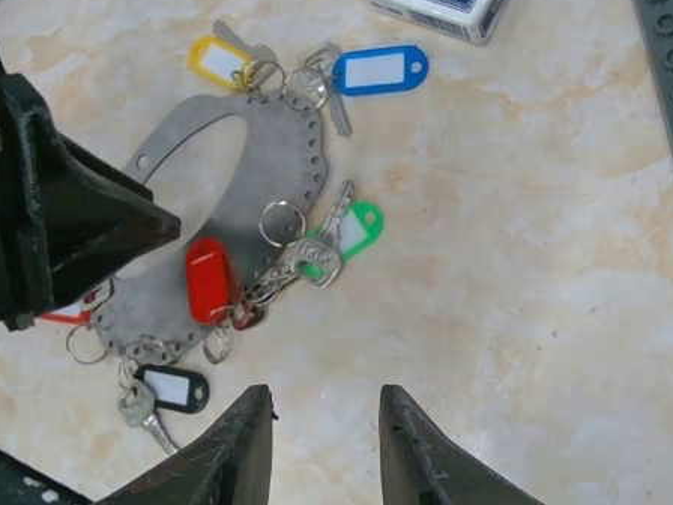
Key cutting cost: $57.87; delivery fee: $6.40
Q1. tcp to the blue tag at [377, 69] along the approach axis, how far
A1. 21.6 cm.

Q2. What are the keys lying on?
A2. A beige, marble-look surface

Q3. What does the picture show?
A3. Black gripper parts are seen over a grey metal plate with holes along its edge, to which keys and colourful tags are attached by rings.

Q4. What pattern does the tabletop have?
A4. Beige, marble-like mottling

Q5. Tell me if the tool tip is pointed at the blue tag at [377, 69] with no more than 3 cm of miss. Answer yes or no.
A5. No.

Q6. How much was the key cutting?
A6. The key cutting cost $57.87.

